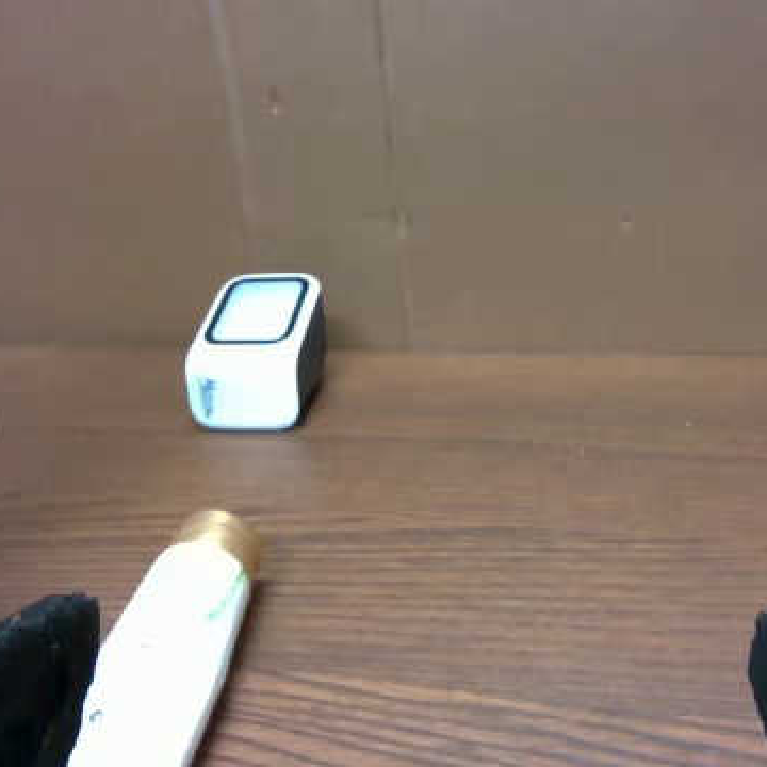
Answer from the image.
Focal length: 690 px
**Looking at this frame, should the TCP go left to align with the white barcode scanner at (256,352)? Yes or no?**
Yes

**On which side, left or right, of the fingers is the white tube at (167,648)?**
left

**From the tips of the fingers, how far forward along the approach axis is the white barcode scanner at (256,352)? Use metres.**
0.412

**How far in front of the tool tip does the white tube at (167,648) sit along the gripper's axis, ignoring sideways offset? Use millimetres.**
148

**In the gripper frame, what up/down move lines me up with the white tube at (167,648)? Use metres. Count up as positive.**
-0.156

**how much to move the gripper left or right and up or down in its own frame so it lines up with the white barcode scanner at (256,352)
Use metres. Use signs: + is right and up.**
(-0.130, -0.127)

